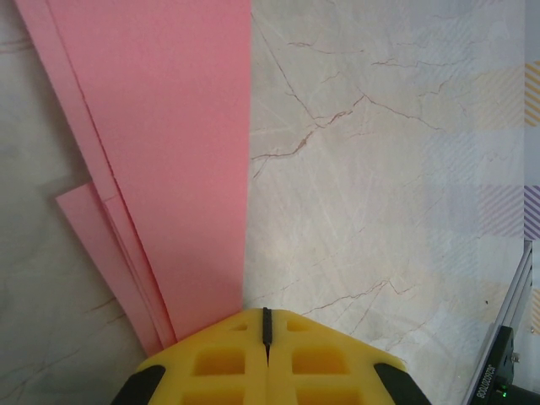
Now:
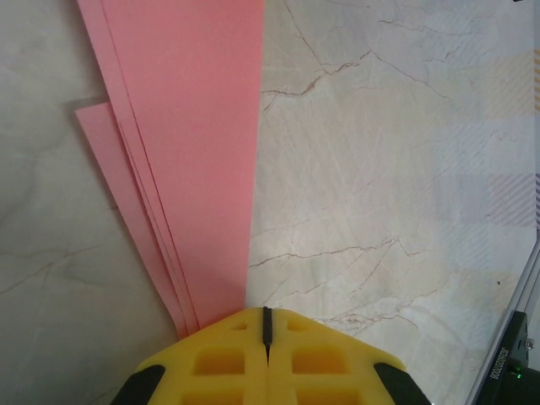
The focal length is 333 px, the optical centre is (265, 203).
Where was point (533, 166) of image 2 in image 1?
[522, 179]
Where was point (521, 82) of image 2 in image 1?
[511, 100]
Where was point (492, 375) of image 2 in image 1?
[478, 394]
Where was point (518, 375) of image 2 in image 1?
[504, 394]
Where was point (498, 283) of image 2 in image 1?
[486, 302]
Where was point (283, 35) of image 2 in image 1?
[275, 95]
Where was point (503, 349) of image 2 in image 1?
[489, 367]
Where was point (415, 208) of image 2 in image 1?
[406, 246]
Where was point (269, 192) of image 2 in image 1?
[258, 260]
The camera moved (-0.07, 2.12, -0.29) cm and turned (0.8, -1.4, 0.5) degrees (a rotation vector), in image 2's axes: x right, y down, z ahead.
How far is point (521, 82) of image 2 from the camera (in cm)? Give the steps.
Match in image 1: (511, 100)
Lens distortion: small
Corrected for the turn = (511, 100) rotated by (-0.8, 1.4, -0.5) degrees = (522, 101)
Shift in y = 101 - 82 = 19 px
Pixels from centre = 101 - 203 = -102 px
Depth = (focal length × move down - pixels from centre × move ahead) / shift = (333 × 2.12 - (-102) × (-0.29)) / 19 = (705.96 - 29.58) / 19 = 676.38 / 19 = 35.6 cm
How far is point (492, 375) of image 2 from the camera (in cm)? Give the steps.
Match in image 1: (478, 394)
Lens distortion: small
Corrected for the turn = (478, 394) rotated by (-0.8, 1.4, -0.5) degrees = (493, 401)
Shift in y = 401 - 375 = 26 px
Pixels from centre = 401 - 203 = 198 px
Depth = (focal length × move down - pixels from centre × move ahead) / shift = (333 × 2.12 - 198 × (-0.29)) / 26 = (705.96 - (-57.42)) / 26 = 763.38 / 26 = 29.4 cm
